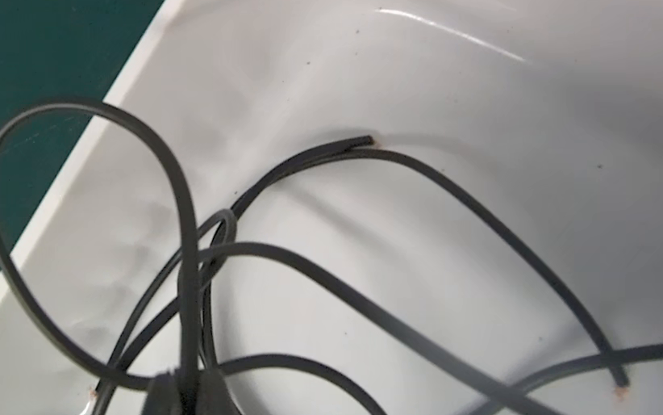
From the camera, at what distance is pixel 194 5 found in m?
0.142

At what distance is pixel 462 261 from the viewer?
0.595ft

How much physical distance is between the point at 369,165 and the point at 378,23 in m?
0.044

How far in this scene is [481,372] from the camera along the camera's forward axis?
0.178 m

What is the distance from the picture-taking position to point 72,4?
0.221 metres

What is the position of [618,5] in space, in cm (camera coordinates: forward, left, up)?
(14.2, -6.5, 4.6)

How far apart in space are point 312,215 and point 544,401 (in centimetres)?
7.5

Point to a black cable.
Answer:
(188, 289)

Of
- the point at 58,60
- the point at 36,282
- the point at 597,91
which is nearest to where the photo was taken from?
the point at 36,282

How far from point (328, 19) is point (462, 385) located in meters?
0.109

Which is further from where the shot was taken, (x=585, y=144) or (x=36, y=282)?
(x=585, y=144)

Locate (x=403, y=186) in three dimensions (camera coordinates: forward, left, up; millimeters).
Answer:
(186, -21, 8)

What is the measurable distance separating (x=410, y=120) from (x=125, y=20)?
125 mm

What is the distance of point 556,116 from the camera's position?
177mm

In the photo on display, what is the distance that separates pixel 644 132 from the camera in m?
0.172

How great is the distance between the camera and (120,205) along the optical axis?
163mm

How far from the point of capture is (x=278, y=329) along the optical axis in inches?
7.45
